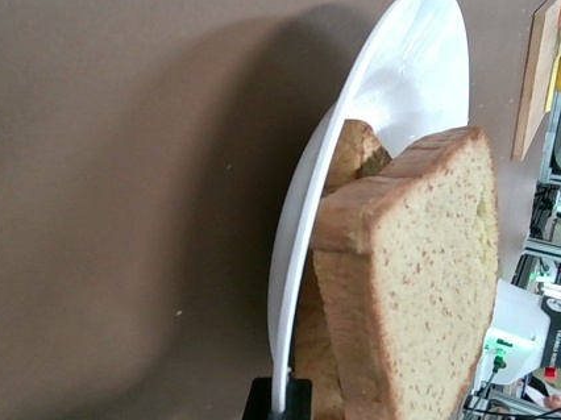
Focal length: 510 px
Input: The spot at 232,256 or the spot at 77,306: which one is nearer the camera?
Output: Should be the spot at 77,306.
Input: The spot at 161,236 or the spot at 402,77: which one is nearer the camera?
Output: Should be the spot at 161,236.
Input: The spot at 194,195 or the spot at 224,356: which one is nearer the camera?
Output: Should be the spot at 194,195.
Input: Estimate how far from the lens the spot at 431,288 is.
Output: Its depth is about 0.175 m.
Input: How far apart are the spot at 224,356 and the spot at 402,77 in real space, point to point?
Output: Straight line: 0.141 m.
